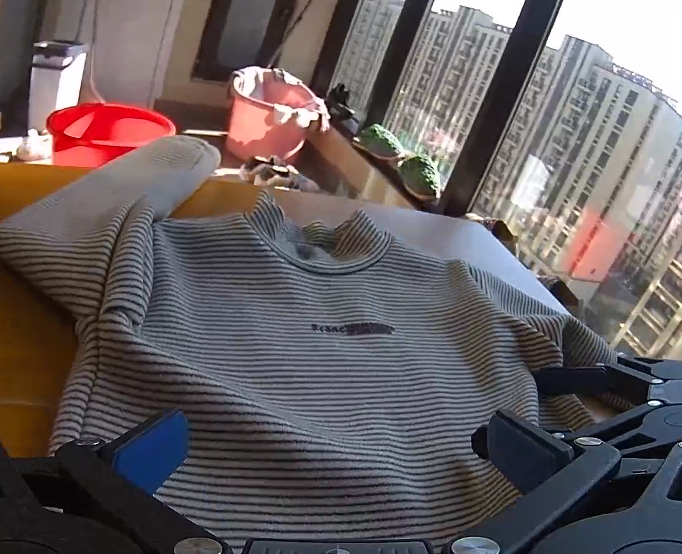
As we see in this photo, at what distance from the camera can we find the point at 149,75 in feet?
6.766

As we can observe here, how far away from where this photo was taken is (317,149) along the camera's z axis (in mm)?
2133

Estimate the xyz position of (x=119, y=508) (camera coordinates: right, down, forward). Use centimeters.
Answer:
(-3.8, 3.9, 6.7)

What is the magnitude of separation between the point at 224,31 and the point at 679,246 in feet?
7.143

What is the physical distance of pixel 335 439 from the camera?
0.637 feet

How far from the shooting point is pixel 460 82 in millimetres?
1506

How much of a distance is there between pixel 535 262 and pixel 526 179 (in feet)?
0.793

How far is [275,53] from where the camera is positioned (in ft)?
7.442

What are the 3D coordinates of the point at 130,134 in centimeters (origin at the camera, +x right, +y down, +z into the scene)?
(-55.8, -38.6, 113.3)

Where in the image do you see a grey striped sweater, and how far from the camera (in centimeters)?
(297, 337), 25.2 centimeters

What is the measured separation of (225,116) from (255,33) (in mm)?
472

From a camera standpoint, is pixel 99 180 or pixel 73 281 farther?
pixel 99 180

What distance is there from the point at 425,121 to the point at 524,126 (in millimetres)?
502

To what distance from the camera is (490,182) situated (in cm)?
137.4

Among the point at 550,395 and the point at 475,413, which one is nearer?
the point at 475,413

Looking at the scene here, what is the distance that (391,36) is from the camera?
1.776m

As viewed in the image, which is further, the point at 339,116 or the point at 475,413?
the point at 339,116

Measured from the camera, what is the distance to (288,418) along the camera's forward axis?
19.4 cm
